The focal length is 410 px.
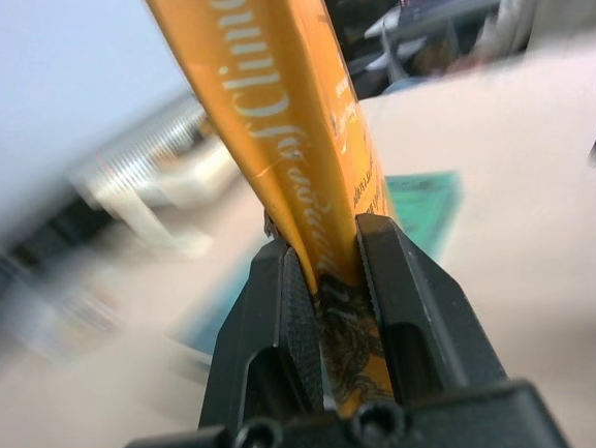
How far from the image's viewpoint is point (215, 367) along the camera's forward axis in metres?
0.066

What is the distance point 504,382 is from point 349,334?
0.043 meters

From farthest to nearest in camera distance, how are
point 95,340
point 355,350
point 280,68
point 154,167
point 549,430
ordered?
point 154,167
point 95,340
point 355,350
point 280,68
point 549,430

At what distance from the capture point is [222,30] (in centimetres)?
6.4

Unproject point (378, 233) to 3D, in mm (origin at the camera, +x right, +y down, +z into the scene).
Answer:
(16, 2, 80)

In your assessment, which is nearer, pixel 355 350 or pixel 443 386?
pixel 443 386

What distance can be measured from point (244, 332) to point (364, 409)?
24mm

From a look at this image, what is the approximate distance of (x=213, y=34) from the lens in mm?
64

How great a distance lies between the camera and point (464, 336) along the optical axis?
0.204ft

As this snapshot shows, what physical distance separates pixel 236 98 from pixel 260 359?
0.043 metres

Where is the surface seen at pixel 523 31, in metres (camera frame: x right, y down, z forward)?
(0.478, -0.409, 0.854)

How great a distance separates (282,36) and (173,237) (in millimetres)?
442

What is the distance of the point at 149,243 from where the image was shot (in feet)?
1.574

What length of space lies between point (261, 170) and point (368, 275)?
1.06 inches

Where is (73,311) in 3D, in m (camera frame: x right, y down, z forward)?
(-0.219, 0.086, 0.396)

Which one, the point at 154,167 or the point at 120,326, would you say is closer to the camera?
the point at 120,326

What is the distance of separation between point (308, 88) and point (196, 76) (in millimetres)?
19

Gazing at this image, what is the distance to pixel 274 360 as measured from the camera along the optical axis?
0.065 meters

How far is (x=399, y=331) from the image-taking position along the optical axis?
0.211 feet

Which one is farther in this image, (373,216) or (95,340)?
(95,340)

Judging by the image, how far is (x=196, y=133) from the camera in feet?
1.735

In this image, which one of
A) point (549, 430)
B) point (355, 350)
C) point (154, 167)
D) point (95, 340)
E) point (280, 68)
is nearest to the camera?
point (549, 430)

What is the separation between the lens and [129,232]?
0.513 metres
